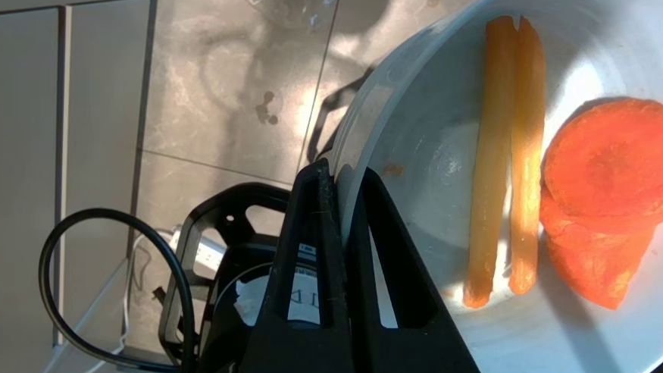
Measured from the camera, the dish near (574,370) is 20 cm away.
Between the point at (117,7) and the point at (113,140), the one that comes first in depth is the point at (117,7).
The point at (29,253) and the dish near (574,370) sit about 70 cm from each other.
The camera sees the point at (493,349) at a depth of 21 cm.
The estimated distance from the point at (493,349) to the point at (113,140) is 86 cm.
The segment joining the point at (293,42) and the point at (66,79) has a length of 50 cm.
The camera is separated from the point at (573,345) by 21 cm.
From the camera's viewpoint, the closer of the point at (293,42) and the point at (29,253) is the point at (29,253).
